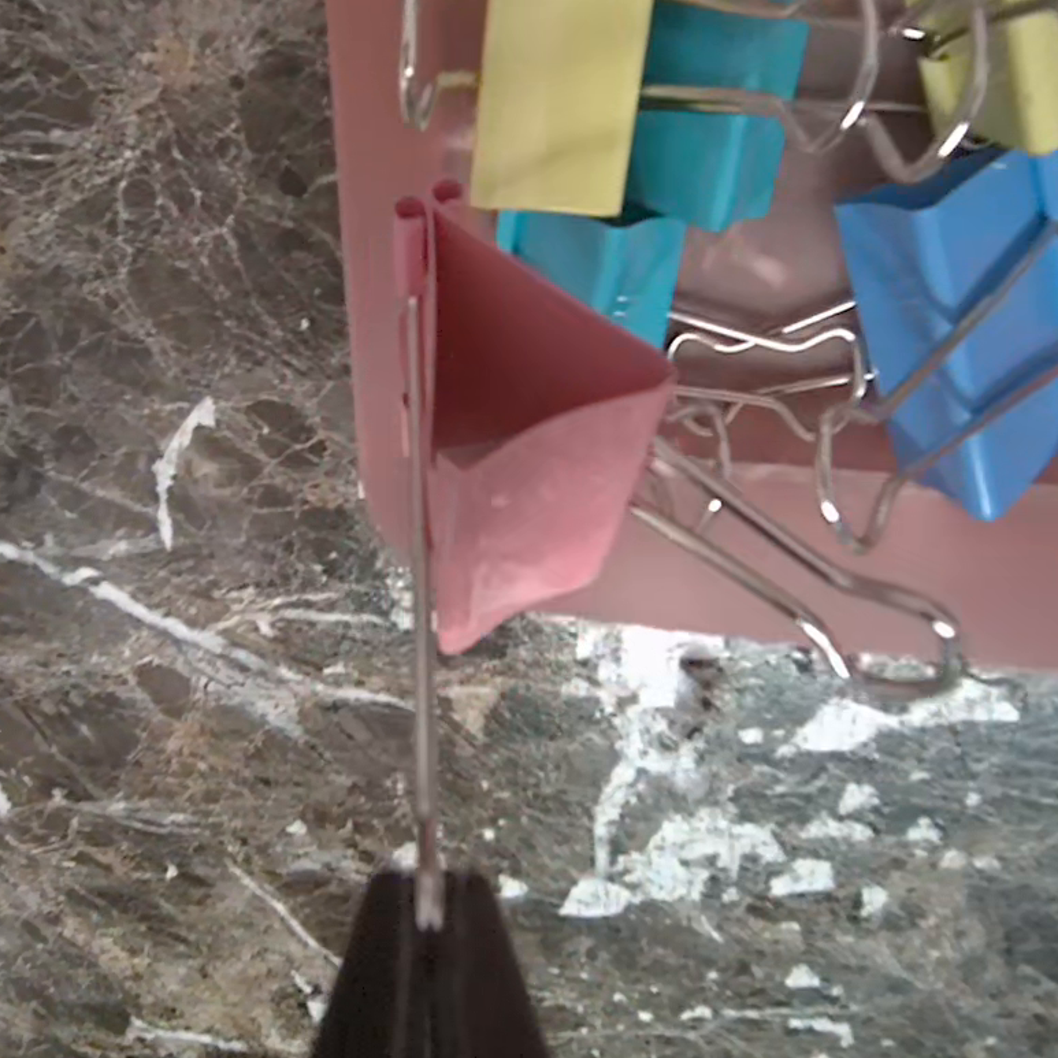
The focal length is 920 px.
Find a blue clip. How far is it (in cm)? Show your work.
Position in the image: (956, 251)
Edge pixels: (947, 169), (1007, 508)
Apparent size = √((1007 − 947)² + (508 − 169)²) = 344 px
Physical size ≈ 5.3 cm
Depth = focal length × physical size ÷ apparent size = 920 × 5.3 ÷ 344 = 14.2 cm
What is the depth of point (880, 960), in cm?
22.0
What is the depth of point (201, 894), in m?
0.273
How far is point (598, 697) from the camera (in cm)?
21.3
